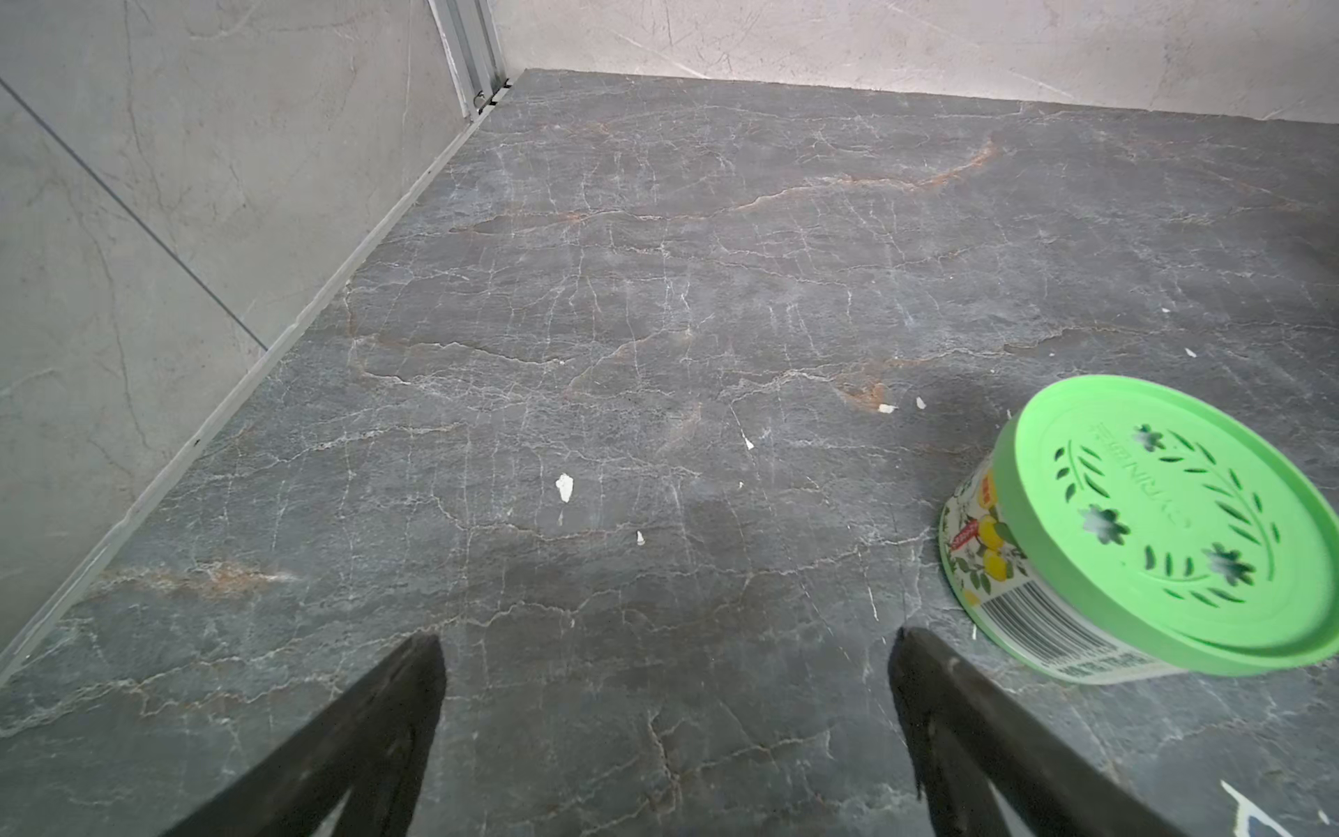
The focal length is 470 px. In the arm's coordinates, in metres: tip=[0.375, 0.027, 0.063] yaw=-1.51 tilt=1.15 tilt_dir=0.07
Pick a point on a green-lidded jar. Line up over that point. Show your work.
Green-lidded jar: pixel (1141, 538)
Spot straight below the gripper: (673, 705)
Offset right in the image ≈ 0.108 m
Offset up in the image ≈ 0.023 m
Image right, in the arm's axes = (cos(yaw), sin(yaw)) = (cos(-1.51), sin(-1.51)) = (0.061, -0.998)
Image up, in the arm's axes = (-sin(yaw), cos(yaw)) = (0.998, 0.061)
Move = offset right × image right + offset up × image up = 0.108 × (0.061, -0.998) + 0.023 × (0.998, 0.061) = (0.030, -0.106) m
Goal = tip + move = (0.375, 0.027) + (0.030, -0.106) = (0.405, -0.079) m
Distance to move = √(0.030² + (-0.106)²) = 0.110 m
Lined up before moving (within 0.02 m)? 0.110 ≥ 0.02, so no
